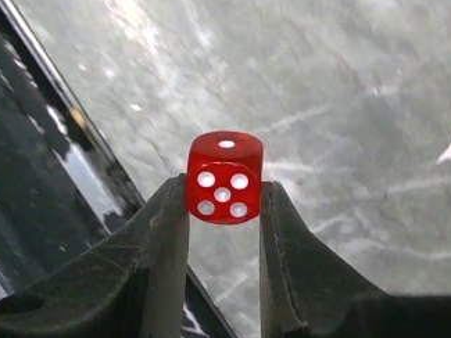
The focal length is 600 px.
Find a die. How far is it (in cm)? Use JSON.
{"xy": [225, 161], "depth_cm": 13.0}
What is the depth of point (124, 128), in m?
0.225
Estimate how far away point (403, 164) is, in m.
0.215
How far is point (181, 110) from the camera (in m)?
0.221
